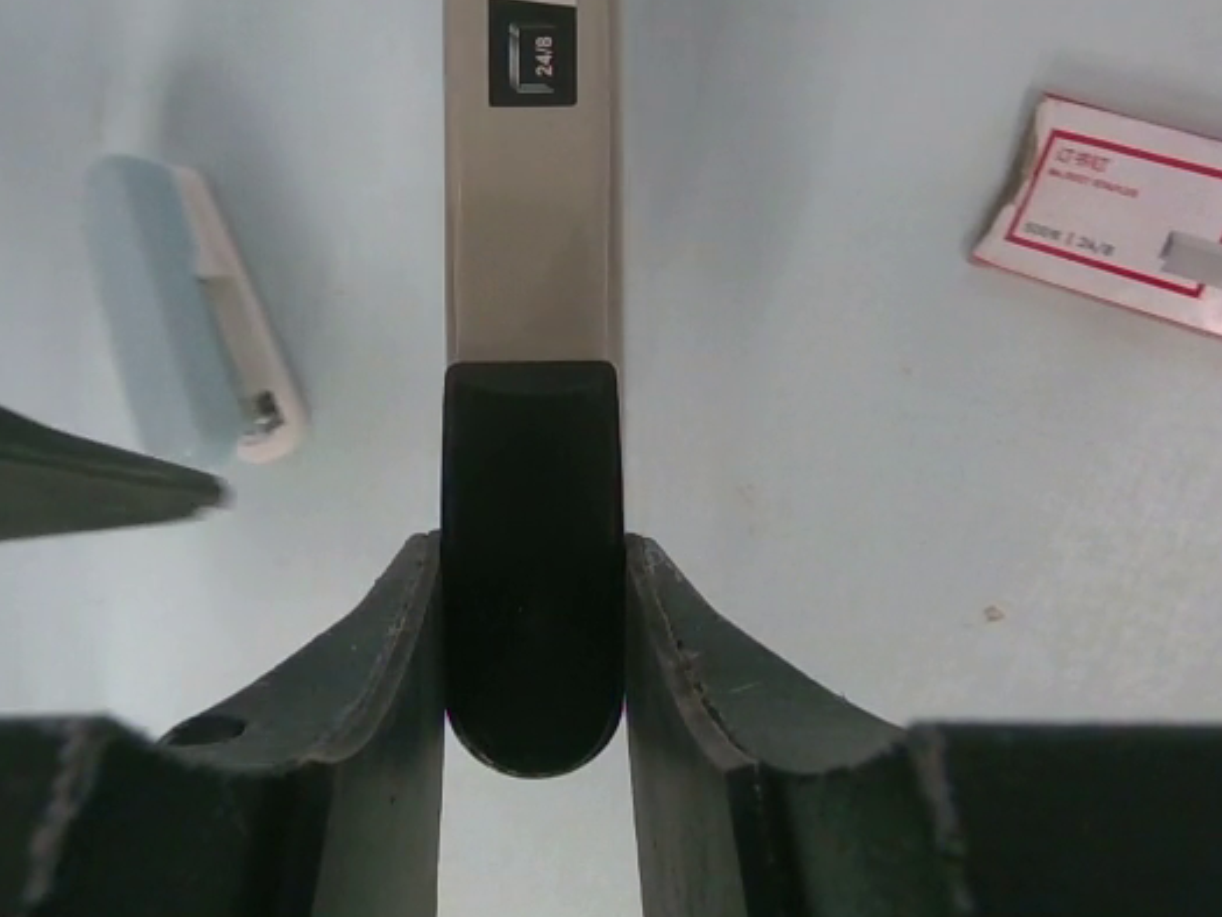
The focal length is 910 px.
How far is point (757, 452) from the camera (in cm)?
25.3
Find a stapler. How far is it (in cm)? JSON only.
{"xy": [531, 192], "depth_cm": 13.1}
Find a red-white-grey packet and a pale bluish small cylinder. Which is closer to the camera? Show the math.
Red-white-grey packet: at (1130, 215), depth ≈ 20.2 cm
Pale bluish small cylinder: at (187, 343), depth ≈ 27.7 cm
Comparison: 20.2 < 27.7
Closer to the camera: red-white-grey packet
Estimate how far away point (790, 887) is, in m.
0.052
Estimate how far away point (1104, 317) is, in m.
0.216
